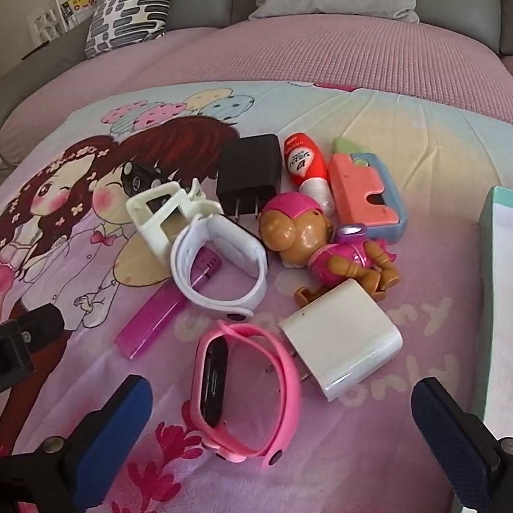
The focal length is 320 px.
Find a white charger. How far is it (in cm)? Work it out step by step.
Pixel: (343, 337)
Endpoints: (304, 362), (382, 310)
Apparent size = √((382 - 304)² + (362 - 310)²) = 94 px
Physical size ≈ 4.1 cm
Distance = focal length × physical size / apparent size = 320 × 4.1 / 94 = 14.0 cm
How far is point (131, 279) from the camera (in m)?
0.195
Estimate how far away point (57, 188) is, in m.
0.265
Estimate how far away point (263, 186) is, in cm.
18.7
